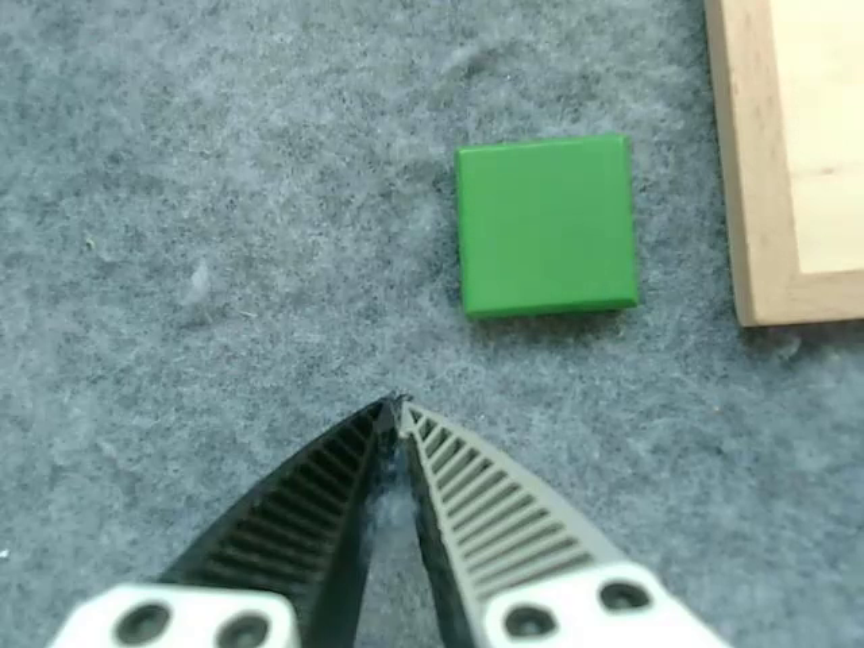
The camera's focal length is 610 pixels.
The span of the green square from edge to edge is 1.3 inches.
